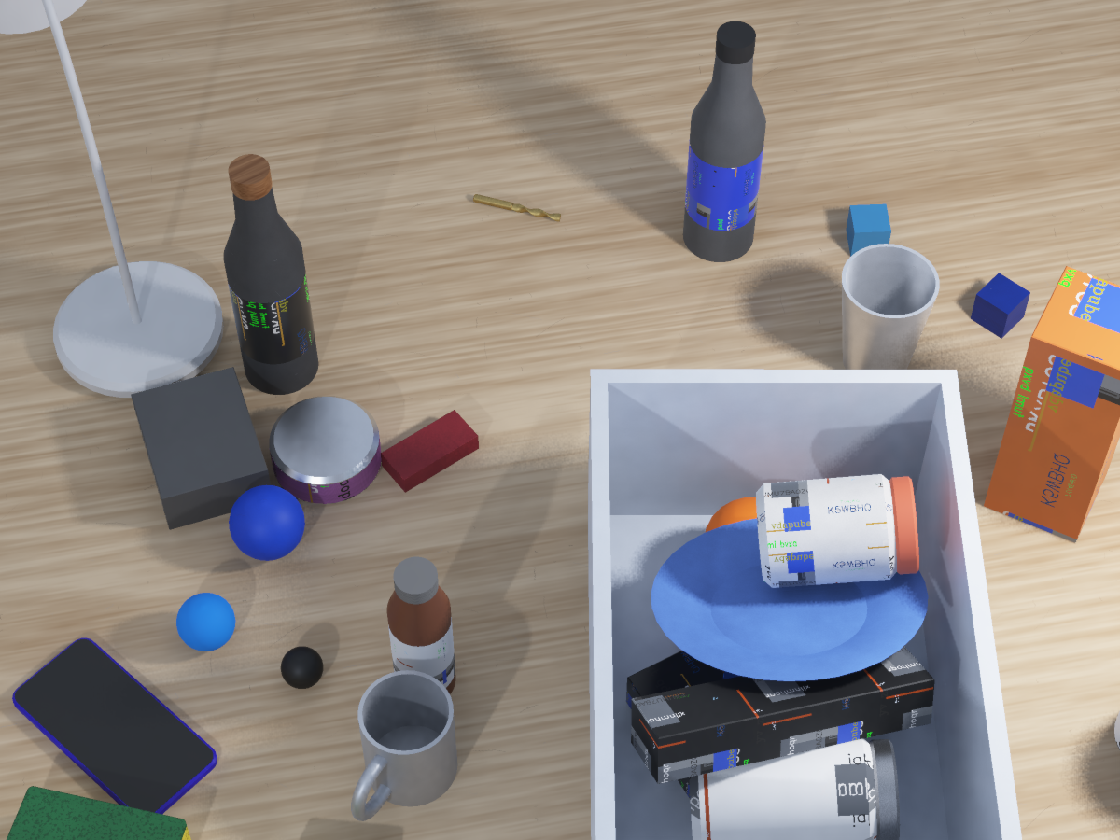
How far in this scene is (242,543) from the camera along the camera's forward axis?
1606mm

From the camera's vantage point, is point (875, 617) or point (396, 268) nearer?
point (875, 617)

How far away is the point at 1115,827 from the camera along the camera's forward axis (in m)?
1.51

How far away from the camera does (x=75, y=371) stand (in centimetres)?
172.7

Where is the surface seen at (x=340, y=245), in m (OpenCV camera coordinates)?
(-0.186, -0.147, 1.827)

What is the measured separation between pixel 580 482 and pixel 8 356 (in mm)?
480

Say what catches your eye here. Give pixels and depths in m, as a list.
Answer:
- box [200,445]: 1.649 m
- mug [405,725]: 1.549 m

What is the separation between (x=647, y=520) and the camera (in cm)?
165.7

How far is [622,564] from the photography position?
1633mm

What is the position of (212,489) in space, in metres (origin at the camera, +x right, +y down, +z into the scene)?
(-0.263, 0.053, 1.632)

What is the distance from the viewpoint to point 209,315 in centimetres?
175.8

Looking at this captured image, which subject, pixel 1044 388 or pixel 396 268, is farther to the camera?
pixel 396 268

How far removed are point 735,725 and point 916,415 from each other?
0.987ft

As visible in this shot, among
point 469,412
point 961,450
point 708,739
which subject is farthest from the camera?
point 469,412

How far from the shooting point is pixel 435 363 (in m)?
1.75

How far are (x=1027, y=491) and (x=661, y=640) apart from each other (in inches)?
11.83

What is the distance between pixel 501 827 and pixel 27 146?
781 mm

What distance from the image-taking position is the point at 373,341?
1765 mm
